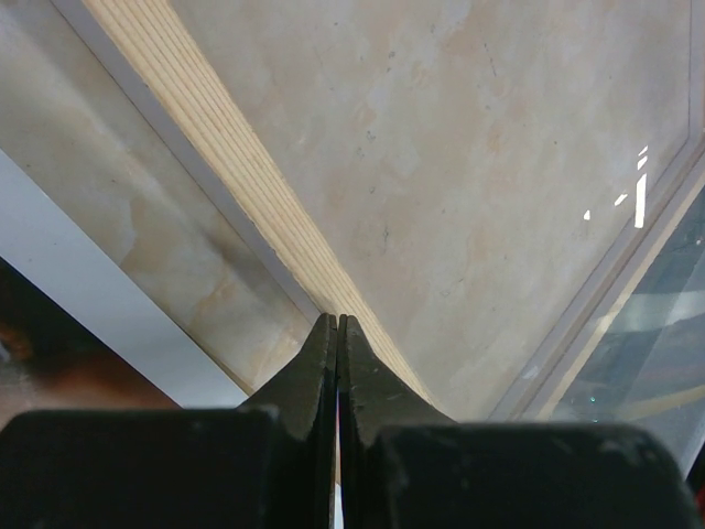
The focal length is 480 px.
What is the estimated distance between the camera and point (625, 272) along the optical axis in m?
0.32

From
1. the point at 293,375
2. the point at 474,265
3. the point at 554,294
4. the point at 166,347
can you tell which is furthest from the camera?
the point at 554,294

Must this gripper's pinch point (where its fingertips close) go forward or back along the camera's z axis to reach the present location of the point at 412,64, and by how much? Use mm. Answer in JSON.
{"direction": "forward", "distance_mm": 22}

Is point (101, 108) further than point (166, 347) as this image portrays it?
No

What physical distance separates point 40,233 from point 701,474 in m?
1.25

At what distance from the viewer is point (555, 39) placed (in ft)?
0.73

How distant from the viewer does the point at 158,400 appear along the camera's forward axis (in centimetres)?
13.8

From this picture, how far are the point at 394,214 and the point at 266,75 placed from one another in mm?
74

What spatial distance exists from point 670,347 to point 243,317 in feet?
1.61

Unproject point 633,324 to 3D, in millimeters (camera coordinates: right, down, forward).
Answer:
(238, 51, 407)

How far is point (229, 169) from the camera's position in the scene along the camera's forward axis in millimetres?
119

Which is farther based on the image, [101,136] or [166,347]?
[166,347]

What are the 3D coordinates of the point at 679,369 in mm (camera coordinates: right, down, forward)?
(358, 115, 528)

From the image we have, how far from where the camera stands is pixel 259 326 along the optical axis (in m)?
0.16

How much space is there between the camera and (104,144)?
0.12 metres

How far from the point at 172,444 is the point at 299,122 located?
0.13 metres

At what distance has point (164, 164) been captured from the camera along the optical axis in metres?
0.13

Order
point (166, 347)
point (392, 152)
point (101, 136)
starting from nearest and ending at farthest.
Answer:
point (101, 136)
point (166, 347)
point (392, 152)

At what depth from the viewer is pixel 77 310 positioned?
0.12 metres

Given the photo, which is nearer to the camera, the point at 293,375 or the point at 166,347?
the point at 293,375

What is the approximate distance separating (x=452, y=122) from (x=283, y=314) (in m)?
0.10

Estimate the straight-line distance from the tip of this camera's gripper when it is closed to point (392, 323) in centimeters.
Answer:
5.9

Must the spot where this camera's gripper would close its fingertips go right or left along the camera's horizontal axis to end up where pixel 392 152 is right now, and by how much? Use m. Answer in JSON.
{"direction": "right", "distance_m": 0.019}

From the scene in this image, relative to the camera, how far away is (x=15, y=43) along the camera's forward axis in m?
0.10

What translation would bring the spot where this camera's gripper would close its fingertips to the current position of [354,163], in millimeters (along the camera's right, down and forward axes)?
(5, -55, 18)

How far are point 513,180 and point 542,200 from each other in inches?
1.28

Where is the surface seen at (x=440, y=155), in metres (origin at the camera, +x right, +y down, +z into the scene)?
(0.035, -0.044, 0.194)
